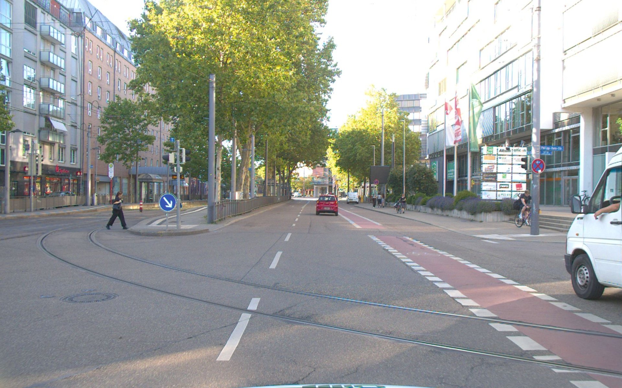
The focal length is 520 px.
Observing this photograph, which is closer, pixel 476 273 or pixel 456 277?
pixel 456 277

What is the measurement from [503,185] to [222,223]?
16.4 meters

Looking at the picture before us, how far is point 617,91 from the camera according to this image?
30914 mm

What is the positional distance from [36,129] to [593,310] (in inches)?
2439

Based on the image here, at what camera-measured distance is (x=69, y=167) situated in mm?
66053

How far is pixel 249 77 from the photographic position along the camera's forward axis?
88.8ft

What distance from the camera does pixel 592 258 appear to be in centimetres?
807

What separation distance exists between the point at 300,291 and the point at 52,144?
61.5m

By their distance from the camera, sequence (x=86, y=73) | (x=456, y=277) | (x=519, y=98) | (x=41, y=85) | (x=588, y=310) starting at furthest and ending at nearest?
(x=86, y=73), (x=41, y=85), (x=519, y=98), (x=456, y=277), (x=588, y=310)

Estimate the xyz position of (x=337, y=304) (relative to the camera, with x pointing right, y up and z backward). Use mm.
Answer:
(305, -1518, -7342)

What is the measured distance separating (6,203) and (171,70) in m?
15.5

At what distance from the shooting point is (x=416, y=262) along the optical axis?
39.0 ft

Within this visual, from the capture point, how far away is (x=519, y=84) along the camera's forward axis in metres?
44.6

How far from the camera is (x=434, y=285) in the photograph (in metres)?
8.88

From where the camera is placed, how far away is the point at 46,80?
5873 centimetres

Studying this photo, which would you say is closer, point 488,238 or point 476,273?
point 476,273

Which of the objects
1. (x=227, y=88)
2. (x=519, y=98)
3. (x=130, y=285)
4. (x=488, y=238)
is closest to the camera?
(x=130, y=285)

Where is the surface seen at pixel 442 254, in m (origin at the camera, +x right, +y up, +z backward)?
(3.38, -1.62, -13.97)

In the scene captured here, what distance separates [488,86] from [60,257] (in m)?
47.7

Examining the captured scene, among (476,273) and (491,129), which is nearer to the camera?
(476,273)

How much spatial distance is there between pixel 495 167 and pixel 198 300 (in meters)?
26.0

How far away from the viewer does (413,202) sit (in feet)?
162

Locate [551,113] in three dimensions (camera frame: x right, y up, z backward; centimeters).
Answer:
(1890, 591, -4207)
